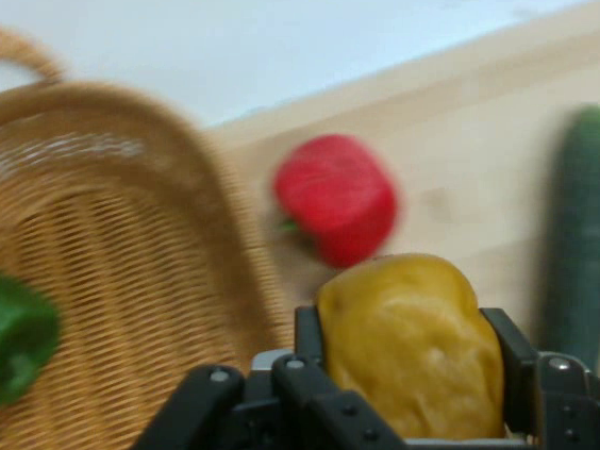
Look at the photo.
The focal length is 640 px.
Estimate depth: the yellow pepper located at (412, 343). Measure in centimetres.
14.9 centimetres
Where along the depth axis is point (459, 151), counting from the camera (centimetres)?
41.9 centimetres
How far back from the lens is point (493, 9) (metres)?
0.435 metres
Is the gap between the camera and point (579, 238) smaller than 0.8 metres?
Yes
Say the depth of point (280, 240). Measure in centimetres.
41.5 centimetres
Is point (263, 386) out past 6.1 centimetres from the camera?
Yes
